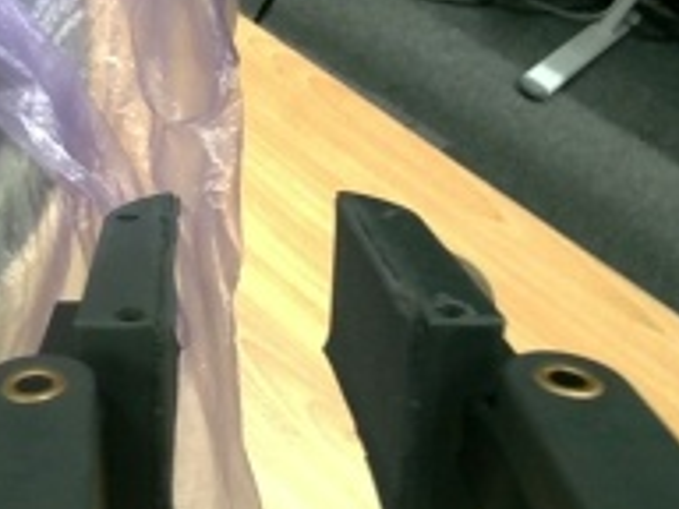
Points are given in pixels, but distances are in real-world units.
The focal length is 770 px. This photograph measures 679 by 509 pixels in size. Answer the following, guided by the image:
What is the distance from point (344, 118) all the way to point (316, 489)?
0.727 feet

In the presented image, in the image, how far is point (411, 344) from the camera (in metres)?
0.082

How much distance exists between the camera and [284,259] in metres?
0.373

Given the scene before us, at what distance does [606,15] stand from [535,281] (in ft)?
5.165

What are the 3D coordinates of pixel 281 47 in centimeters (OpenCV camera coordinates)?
(-3.7, -12.9, 47.5)

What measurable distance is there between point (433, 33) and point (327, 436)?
1512mm

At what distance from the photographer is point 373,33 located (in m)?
1.657

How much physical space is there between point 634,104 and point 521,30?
0.288 metres

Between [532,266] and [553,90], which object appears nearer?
[532,266]

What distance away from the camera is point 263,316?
34.9 centimetres

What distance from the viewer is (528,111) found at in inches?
64.18

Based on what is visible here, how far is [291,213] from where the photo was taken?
0.393 m

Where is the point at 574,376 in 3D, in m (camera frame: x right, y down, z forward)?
(0.021, 0.011, 0.078)

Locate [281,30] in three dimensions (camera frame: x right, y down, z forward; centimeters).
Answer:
(-12.3, -46.7, 158.0)

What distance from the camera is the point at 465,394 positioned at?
0.272ft

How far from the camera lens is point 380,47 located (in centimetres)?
162.7

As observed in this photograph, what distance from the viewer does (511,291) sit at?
0.406 m

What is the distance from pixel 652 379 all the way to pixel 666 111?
1.508 m

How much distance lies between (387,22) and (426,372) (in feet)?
5.570
